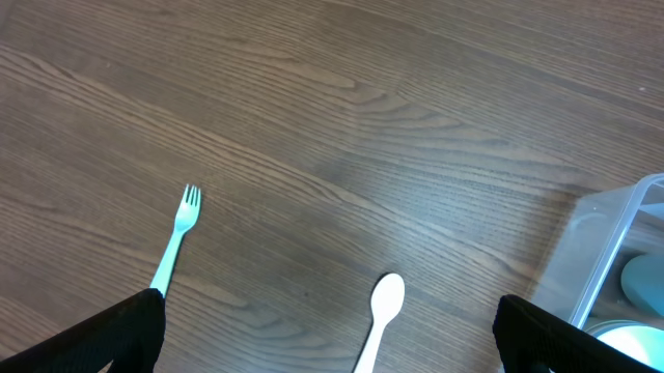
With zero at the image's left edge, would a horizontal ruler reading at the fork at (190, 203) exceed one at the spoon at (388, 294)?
No
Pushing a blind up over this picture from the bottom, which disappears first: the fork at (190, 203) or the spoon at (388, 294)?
The spoon
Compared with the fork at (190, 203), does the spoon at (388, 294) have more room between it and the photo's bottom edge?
No
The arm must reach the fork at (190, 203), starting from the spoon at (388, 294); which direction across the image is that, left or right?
Left
